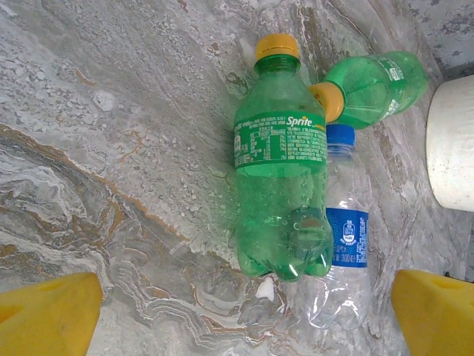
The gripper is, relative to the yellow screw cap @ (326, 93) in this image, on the left.
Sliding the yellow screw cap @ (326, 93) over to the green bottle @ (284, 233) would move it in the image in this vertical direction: down.
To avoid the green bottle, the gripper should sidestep left.
